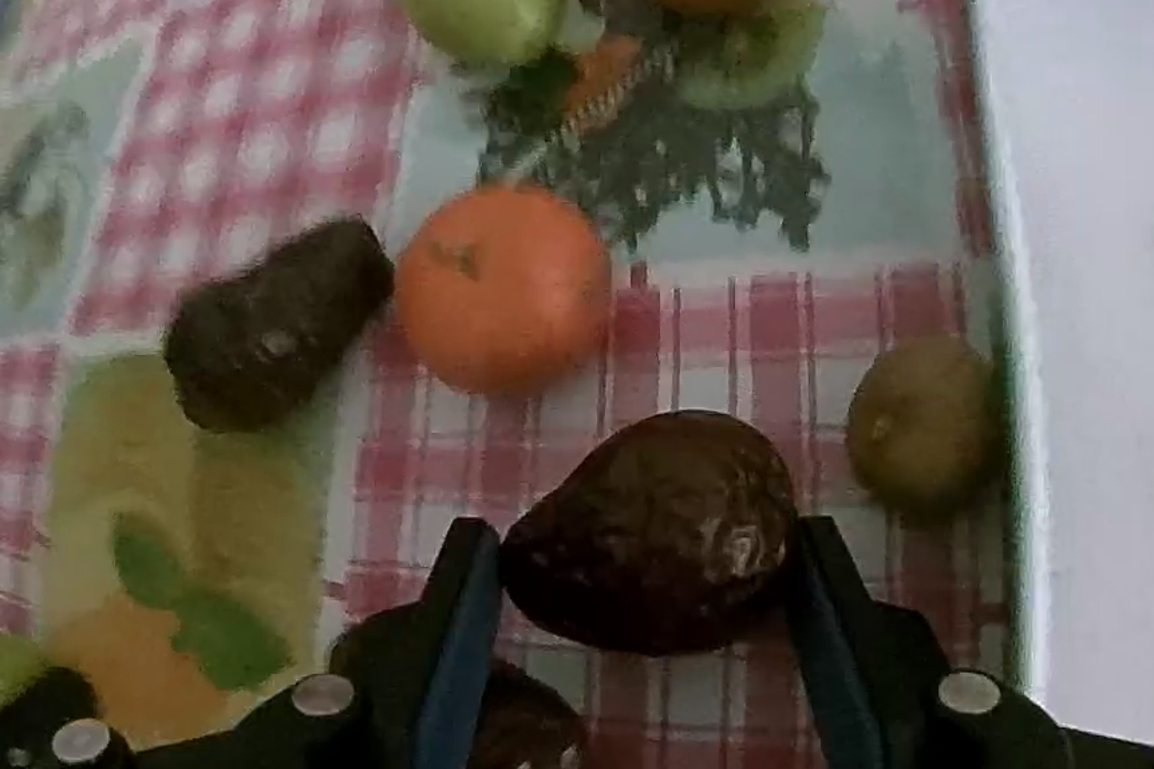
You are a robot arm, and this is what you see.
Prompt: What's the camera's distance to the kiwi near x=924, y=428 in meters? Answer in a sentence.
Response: The z-distance from the camera to the kiwi near x=924, y=428 is 0.115m.

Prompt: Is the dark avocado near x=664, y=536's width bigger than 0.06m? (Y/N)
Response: N

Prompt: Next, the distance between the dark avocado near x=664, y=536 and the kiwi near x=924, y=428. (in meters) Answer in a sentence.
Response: Going straight from the dark avocado near x=664, y=536 to the kiwi near x=924, y=428 covers 0.044m.

